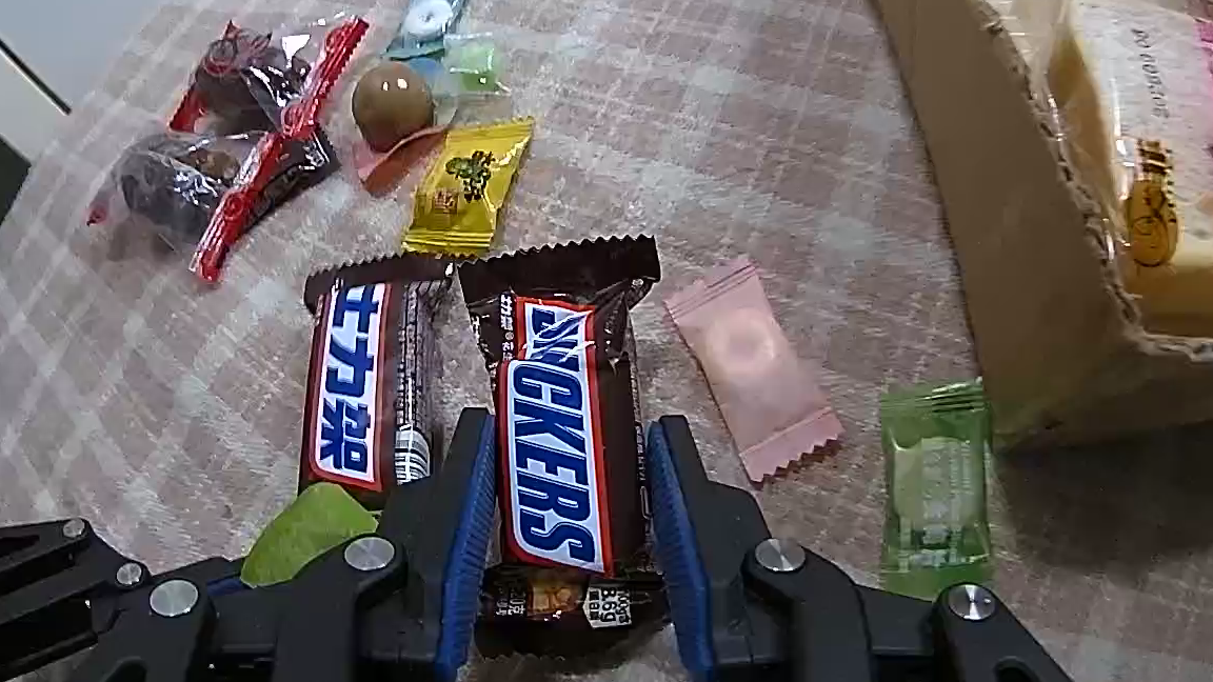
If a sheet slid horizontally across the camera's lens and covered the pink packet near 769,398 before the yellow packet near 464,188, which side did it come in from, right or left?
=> right
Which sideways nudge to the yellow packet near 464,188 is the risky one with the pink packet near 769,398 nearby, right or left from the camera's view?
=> right
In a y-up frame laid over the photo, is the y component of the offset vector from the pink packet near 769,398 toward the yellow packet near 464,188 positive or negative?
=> positive
